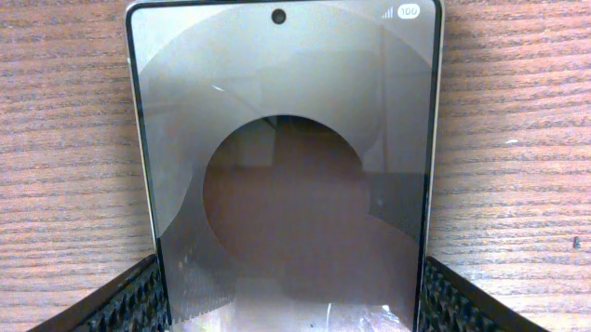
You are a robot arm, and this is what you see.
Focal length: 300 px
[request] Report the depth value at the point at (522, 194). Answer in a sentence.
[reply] I'd estimate 8.9 cm.
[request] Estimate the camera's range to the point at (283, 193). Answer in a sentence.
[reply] The camera is 8.2 cm from the point at (283, 193).
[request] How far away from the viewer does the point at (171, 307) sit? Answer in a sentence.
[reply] It's roughly 9.2 cm from the lens.
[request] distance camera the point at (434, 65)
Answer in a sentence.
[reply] That's 7.2 cm.
